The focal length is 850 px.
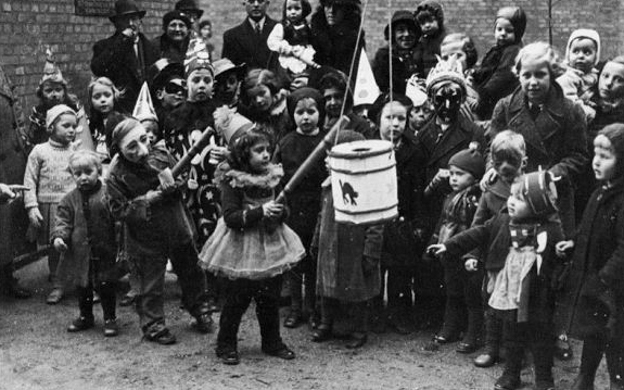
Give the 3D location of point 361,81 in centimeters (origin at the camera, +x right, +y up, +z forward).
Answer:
(39, 90, 668)

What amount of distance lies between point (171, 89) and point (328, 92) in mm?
1765

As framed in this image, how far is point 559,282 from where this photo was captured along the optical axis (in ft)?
16.9

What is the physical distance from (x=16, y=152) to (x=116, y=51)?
5.91 feet

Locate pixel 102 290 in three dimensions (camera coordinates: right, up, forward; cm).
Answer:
(-159, -73, 643)

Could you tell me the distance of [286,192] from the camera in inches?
221

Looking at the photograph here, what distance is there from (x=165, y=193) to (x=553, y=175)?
2706 millimetres

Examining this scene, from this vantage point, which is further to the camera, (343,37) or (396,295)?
(343,37)

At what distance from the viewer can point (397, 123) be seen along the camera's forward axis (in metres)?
6.30

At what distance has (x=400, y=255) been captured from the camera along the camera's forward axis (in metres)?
6.39

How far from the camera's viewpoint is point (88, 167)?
6441 millimetres

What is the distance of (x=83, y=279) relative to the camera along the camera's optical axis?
6.46 m

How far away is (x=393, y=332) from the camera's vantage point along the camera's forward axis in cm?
650

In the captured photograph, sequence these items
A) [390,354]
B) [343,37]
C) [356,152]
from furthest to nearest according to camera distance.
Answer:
1. [343,37]
2. [390,354]
3. [356,152]

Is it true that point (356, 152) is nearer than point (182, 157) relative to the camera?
Yes

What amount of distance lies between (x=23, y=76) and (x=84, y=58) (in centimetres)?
143

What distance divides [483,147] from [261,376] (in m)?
2.25

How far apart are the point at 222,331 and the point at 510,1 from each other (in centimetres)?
1231

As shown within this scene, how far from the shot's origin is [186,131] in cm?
705

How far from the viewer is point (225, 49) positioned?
8.82 m

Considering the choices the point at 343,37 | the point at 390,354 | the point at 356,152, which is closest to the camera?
the point at 356,152

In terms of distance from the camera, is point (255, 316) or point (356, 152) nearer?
point (356, 152)

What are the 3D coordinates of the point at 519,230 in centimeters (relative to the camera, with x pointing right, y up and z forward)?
(128, -22, 523)
